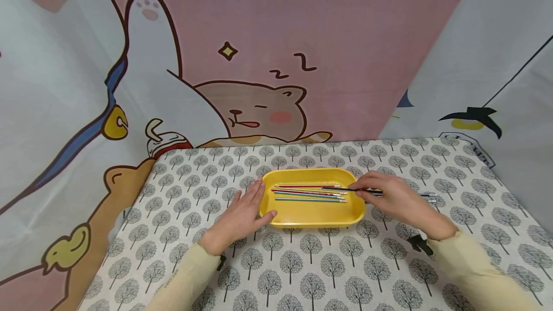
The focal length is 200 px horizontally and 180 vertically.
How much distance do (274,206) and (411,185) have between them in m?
0.377

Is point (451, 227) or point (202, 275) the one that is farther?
point (202, 275)

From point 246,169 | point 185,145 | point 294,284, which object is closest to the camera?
point 294,284

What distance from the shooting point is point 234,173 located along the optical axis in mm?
640

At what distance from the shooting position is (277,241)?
1.582 ft

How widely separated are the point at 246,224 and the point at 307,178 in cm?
23.8

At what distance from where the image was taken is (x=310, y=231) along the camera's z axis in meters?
0.491

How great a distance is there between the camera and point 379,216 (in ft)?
1.635

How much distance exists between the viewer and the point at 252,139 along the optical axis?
687 millimetres

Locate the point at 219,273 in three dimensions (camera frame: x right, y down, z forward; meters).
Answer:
(-0.114, 0.287, 0.451)

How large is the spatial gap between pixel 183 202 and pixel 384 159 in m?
0.616

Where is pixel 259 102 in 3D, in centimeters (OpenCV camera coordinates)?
(-3.2, -16.3, 55.4)

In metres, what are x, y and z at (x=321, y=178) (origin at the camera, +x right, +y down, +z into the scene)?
(0.143, 0.069, 0.574)

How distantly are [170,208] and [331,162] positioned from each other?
0.497 m

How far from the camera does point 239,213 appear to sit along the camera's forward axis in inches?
17.07

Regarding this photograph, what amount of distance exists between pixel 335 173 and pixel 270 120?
252 mm

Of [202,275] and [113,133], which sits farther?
[113,133]

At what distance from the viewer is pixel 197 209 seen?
563 millimetres

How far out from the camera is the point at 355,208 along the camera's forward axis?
0.516 meters

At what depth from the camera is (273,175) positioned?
0.576m

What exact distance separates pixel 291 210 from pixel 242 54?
42.2 cm

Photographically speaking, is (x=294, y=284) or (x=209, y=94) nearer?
(x=294, y=284)

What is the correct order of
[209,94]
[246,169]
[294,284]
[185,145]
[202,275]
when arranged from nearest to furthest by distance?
[202,275], [294,284], [209,94], [246,169], [185,145]
